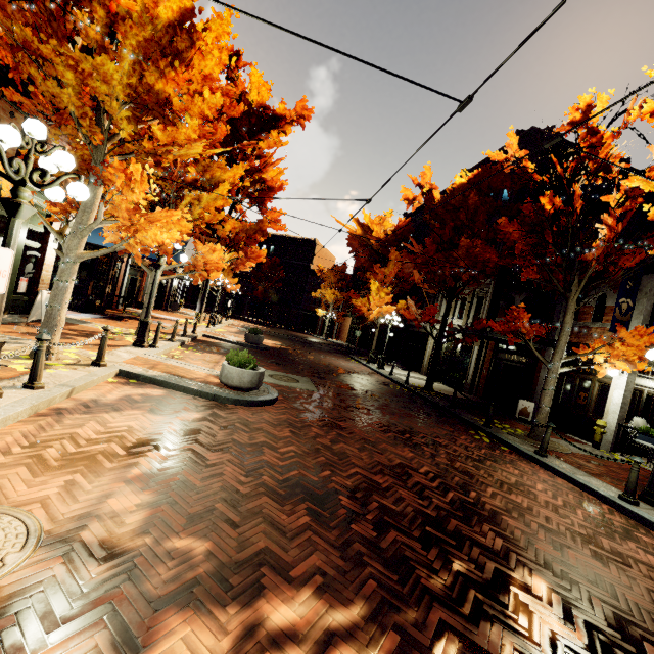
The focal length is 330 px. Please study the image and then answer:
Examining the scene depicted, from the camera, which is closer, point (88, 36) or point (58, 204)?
point (88, 36)

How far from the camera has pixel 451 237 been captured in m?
14.7

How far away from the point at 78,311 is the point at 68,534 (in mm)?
14794

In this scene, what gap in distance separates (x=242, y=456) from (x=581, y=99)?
12.2 metres

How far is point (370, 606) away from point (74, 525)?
2567 mm

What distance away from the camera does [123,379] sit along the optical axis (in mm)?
6949

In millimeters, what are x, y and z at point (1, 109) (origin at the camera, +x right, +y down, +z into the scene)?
(-8056, -5375, 8094)

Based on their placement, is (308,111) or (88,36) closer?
(88,36)

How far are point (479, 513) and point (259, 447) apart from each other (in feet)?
11.2

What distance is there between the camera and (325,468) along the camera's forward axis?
498 centimetres

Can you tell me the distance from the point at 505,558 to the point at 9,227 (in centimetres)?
727

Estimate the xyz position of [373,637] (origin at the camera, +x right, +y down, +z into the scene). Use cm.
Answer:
(34, 227, 240)

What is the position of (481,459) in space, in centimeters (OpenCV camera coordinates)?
(345, 295, 728)

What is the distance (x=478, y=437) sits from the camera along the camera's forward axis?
9141 mm

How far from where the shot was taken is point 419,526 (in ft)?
13.1

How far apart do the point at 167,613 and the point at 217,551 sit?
656 mm

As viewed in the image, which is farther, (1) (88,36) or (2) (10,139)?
(1) (88,36)

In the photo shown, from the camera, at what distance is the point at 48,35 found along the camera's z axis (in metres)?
5.49

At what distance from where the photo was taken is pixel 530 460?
8.05 metres

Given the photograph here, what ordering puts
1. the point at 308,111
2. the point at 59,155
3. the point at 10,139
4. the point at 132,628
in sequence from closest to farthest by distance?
1. the point at 132,628
2. the point at 10,139
3. the point at 59,155
4. the point at 308,111

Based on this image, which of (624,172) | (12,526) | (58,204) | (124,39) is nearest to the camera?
(12,526)

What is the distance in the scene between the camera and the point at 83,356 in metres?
7.46

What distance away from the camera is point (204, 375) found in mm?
8445
